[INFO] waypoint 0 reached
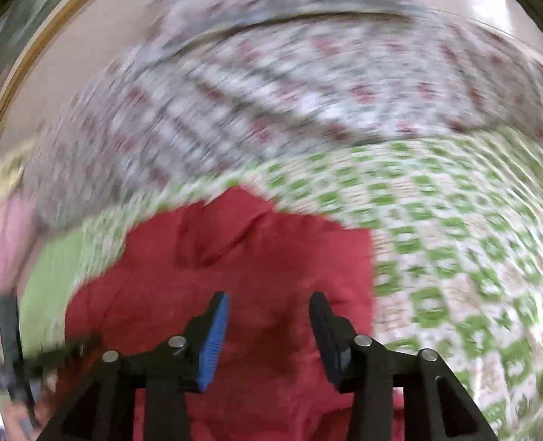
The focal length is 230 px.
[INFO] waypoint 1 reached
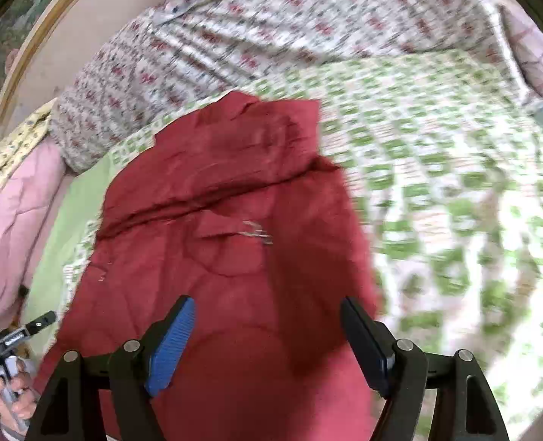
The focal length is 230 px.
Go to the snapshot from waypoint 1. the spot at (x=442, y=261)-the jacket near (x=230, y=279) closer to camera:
The spot at (x=442, y=261).
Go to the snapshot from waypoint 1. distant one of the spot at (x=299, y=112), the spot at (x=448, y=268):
The spot at (x=299, y=112).
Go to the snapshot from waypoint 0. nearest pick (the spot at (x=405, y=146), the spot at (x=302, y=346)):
The spot at (x=302, y=346).
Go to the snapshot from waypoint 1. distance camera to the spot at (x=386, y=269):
18.6 cm.
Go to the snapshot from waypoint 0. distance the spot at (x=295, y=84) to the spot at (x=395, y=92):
20.1 cm.
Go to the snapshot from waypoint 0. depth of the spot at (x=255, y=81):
36.5 cm.
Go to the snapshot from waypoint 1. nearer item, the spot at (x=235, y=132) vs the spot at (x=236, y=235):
The spot at (x=236, y=235).
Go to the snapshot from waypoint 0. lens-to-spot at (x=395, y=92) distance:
36.4 cm.
